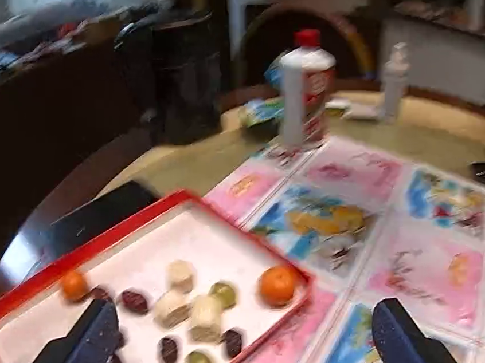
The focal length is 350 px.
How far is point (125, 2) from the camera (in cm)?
127.9
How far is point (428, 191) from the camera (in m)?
0.463
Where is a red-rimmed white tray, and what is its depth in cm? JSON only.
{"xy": [130, 256], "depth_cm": 38.0}
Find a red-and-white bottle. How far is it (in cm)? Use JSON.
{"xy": [309, 70], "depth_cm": 46.9}
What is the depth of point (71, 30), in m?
1.314
